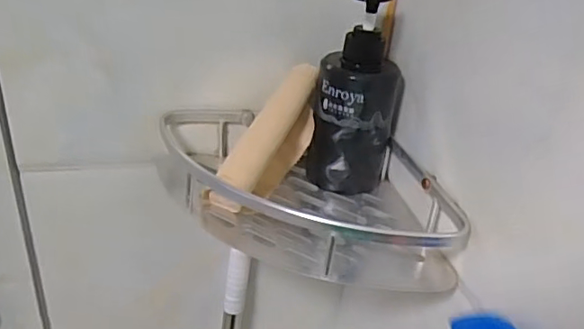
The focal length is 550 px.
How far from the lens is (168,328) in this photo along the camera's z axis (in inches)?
25.80

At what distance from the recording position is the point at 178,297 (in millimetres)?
638

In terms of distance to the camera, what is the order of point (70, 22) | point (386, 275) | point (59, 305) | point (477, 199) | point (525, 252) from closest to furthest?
point (525, 252) < point (477, 199) < point (70, 22) < point (386, 275) < point (59, 305)

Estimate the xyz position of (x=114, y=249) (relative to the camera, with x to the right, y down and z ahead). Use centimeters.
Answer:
(-19.0, 9.1, 58.5)

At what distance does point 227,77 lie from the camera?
51.3 centimetres

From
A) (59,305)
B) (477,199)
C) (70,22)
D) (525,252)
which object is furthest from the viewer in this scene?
(59,305)

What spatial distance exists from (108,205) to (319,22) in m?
0.28

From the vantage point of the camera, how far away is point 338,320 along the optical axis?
26.75 inches

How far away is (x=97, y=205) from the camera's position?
0.56m

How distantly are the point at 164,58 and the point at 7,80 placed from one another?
0.13 m

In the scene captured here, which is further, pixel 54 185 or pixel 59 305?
pixel 59 305

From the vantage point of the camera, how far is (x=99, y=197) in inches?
21.73

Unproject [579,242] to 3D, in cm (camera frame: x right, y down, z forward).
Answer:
(15.9, 4.3, 30.1)

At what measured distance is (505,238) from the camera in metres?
0.36

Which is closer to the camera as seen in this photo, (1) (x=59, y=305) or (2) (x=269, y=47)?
(2) (x=269, y=47)

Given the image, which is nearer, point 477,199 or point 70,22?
point 477,199

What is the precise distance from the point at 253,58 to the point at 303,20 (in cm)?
5.6

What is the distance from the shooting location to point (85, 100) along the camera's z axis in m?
0.49

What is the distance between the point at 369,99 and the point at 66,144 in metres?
0.28

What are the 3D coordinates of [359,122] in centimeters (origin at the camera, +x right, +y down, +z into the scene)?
(5.8, -3.5, 47.1)

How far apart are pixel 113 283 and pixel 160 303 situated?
0.06 m

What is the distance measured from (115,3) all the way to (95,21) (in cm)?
2.3

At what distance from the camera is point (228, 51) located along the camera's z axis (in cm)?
50.7
